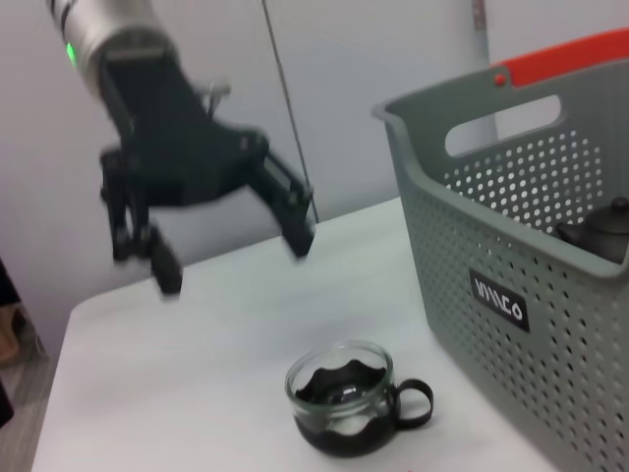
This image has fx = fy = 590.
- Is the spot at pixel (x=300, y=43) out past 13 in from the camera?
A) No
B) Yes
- B
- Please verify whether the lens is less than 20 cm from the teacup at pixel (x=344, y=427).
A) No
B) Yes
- A
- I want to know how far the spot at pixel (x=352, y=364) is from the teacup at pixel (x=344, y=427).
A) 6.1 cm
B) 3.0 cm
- A
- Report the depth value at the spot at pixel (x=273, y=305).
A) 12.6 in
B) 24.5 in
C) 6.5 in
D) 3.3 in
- B
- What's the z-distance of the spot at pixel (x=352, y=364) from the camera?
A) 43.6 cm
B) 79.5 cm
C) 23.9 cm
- A
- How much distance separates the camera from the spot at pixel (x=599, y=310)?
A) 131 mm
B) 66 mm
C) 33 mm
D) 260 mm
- D
